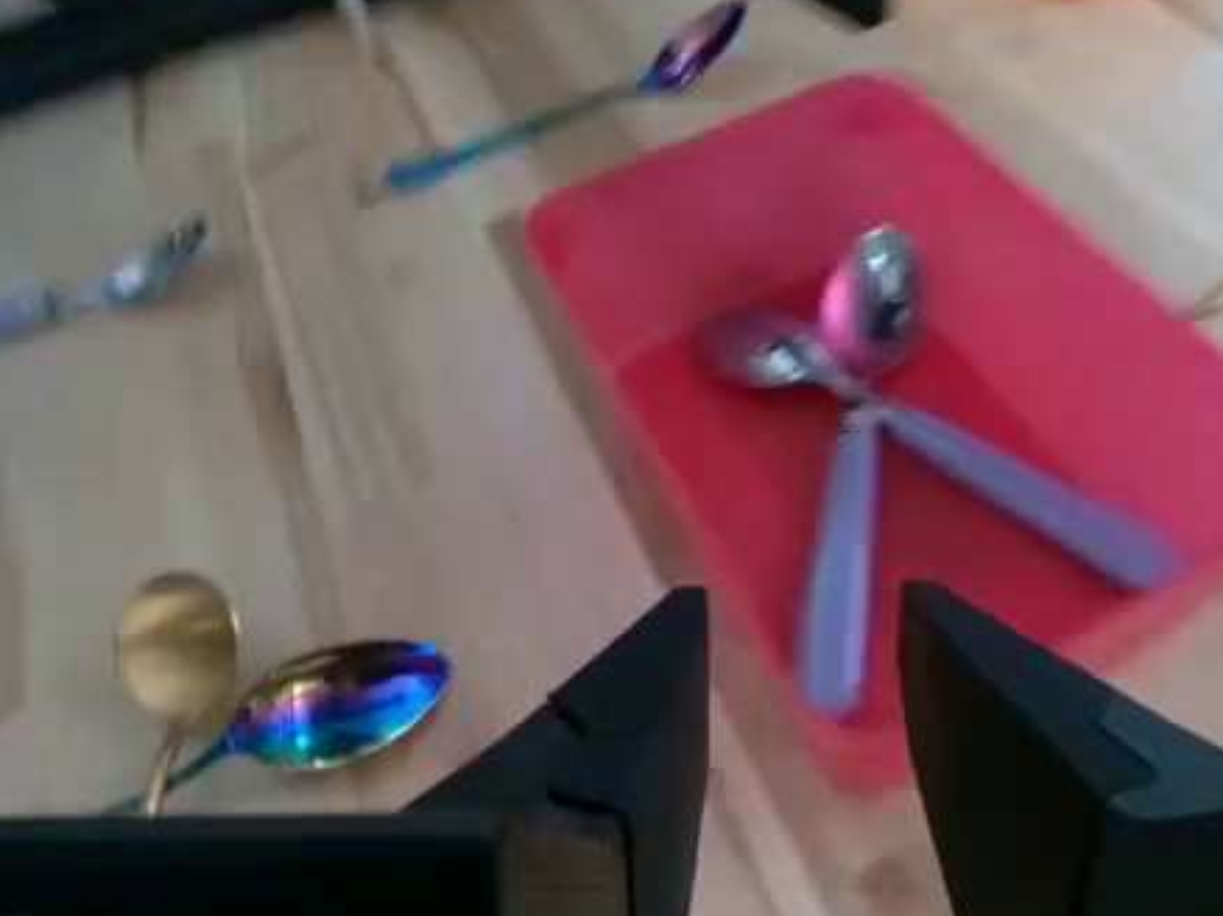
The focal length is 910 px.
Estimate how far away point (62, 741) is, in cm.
25.4
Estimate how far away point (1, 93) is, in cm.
45.1
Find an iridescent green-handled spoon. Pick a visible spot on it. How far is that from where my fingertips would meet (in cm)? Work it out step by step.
Where the fingertips would meet: pixel (809, 623), depth ≈ 10.9 cm
Iridescent green-handled spoon: pixel (333, 705), depth ≈ 23.6 cm
Forward = object depth − fingertip depth = 23.6 − 10.9 = 12.7 cm
Right of the fingertips ≈ -11.2 cm
Down from the fingertips ≈ 4.3 cm
Straight-line distance = √(forward² + right² + down²) = √(12.7² + (-11.2)² + 4.3²) = 17.5 cm
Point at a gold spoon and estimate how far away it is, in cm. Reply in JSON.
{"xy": [180, 621], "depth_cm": 24.5}
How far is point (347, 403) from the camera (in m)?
0.317
